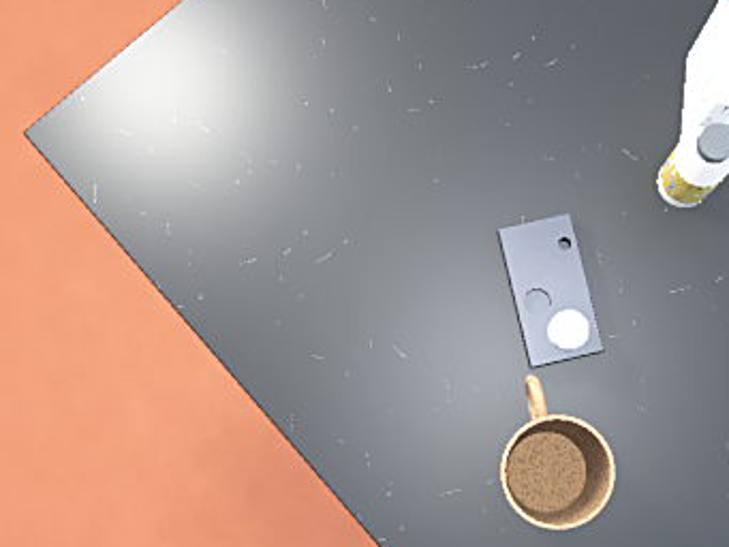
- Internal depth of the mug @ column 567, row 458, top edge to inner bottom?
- 10.2 cm
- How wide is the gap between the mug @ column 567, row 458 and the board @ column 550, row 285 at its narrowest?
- 2.3 cm
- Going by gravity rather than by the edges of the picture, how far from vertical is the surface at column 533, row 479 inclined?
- 90 deg
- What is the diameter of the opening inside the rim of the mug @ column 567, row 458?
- 8.4 cm
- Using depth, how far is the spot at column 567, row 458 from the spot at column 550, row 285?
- 15.4 cm
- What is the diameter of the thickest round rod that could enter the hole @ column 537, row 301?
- 2.4 cm
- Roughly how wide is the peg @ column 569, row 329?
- 3.3 cm
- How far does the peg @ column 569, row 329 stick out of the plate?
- 2.2 cm
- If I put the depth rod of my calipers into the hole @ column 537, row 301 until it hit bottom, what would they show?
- 0.7 cm
